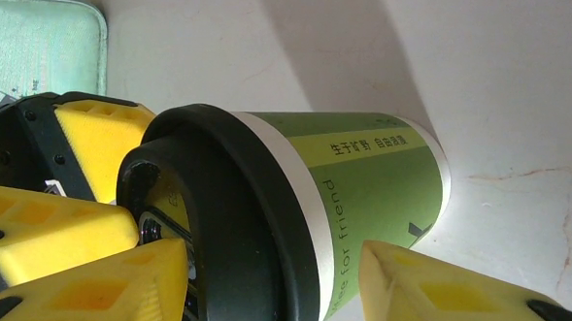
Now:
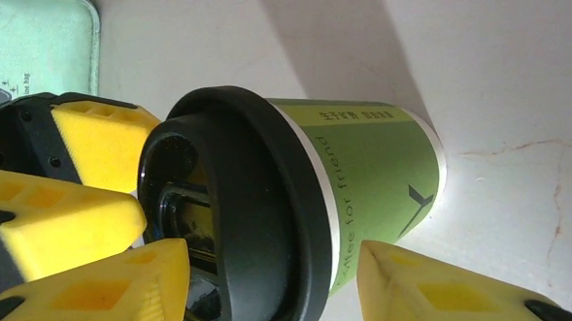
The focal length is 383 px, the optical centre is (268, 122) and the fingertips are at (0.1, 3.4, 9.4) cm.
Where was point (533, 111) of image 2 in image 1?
[541, 136]
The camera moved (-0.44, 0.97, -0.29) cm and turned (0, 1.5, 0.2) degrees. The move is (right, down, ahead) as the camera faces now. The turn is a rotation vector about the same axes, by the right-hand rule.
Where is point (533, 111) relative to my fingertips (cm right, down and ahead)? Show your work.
In image 1: (541, 136)
Lens distortion: small
Without the rotation = (541, 136) rotated by (0, -1.5, -0.2) degrees = (526, 135)
Parallax in y = 135 - 111 = 24 px
Pixels from centre = 135 - 122 = 13 px
Depth = (focal length · move down - pixels from centre · move ahead) / parallax = (383 · 0.97 - 13 · (-0.29)) / 24 = (371.51 - (-3.77)) / 24 = 375.28 / 24 = 15.6 cm
Right of the camera = (x - centre x) · depth / focal length = (533 - 268) · 15.6 / 383 = 10.8 cm
Down from the camera = (y - centre y) · depth / focal length = (111 - 122) · 15.6 / 383 = -0.4 cm
From the fingertips = (right, down, depth) - fingertips = (10.8, -0.4, 15.6) - (0.1, 3.4, 9.4) = (10.7, -3.8, 6.2) cm
If I closed now, would that point be between the fingertips? no
